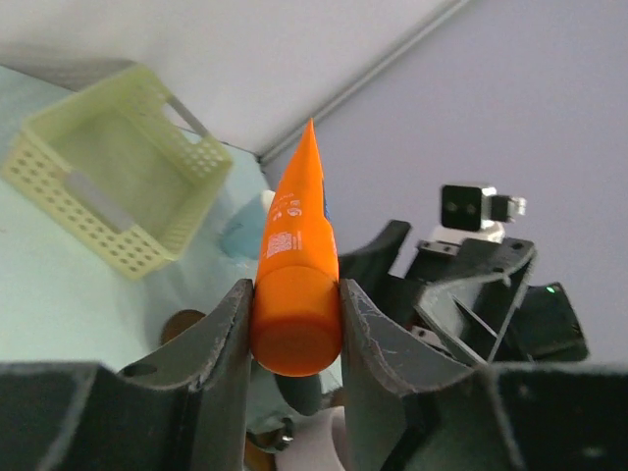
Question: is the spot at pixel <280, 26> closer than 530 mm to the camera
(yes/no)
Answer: no

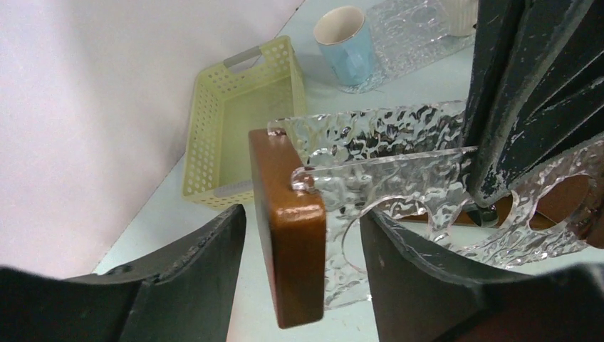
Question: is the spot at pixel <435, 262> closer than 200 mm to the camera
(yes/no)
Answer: yes

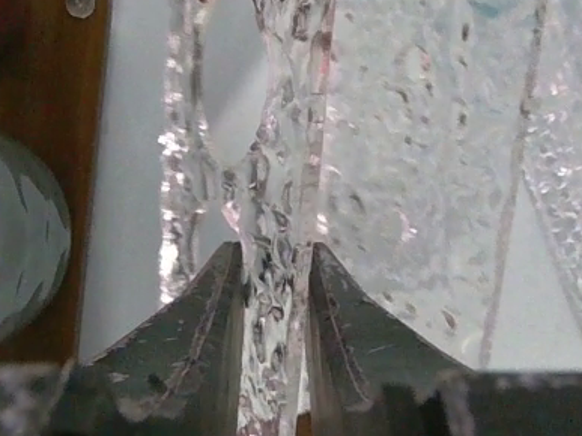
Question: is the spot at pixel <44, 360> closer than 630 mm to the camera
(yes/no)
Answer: yes

